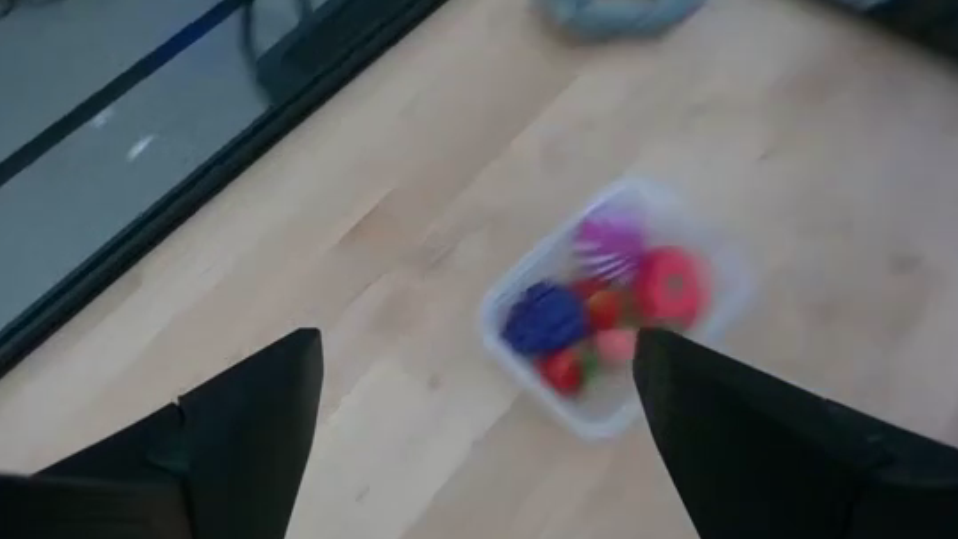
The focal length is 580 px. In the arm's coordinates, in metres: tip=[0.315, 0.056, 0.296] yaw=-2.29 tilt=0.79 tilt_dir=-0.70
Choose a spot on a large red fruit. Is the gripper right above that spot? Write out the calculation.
Large red fruit: pixel (669, 281)
Going straight down, the gripper lands at: (456, 483)
Offset right in the image ≈ 0.148 m
Offset up in the image ≈ 0.126 m
Image right, in the arm's axes = (cos(yaw), sin(yaw)) = (cos(-2.29), sin(-2.29)) = (-0.659, -0.752)
Image up, in the arm's axes = (-sin(yaw), cos(yaw)) = (0.752, -0.659)
Move = offset right × image right + offset up × image up = 0.148 × (-0.659, -0.752) + 0.126 × (0.752, -0.659) = (-0.003, -0.194) m
Target = tip + move = (0.315, 0.056) + (-0.003, -0.194) = (0.312, -0.138) m
Distance to move = √((-0.003)² + (-0.194)²) = 0.194 m
Lined up (within 0.02 m)? 0.194 ≥ 0.02, so no
